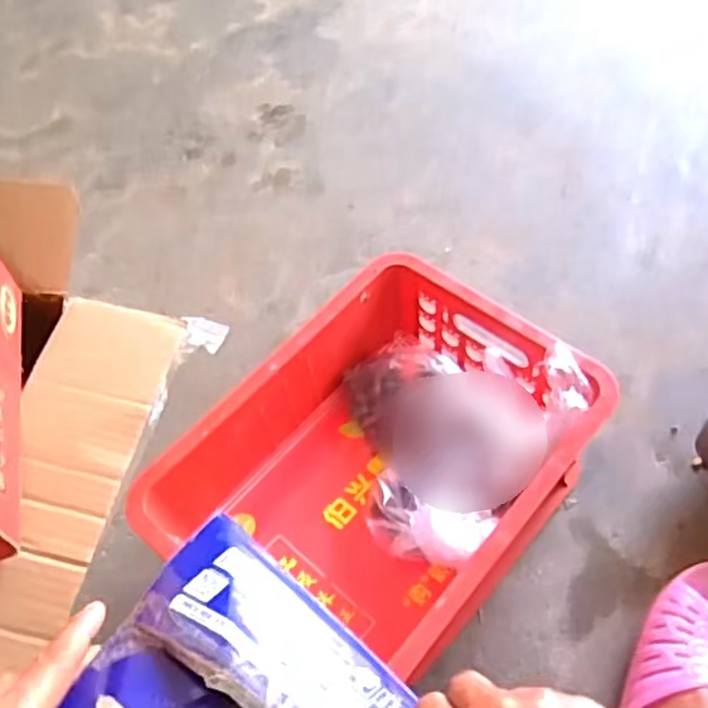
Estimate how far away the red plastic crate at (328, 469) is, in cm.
65.4
